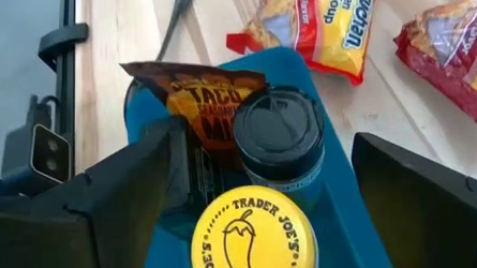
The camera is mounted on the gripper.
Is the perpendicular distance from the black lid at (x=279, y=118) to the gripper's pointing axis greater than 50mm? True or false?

false

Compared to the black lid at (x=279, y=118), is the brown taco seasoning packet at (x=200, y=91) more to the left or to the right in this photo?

left

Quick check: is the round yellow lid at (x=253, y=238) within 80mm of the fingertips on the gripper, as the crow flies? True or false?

true

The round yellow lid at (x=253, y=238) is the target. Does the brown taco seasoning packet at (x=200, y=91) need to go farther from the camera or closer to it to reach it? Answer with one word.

closer

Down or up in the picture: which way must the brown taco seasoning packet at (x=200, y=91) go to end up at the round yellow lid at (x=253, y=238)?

down

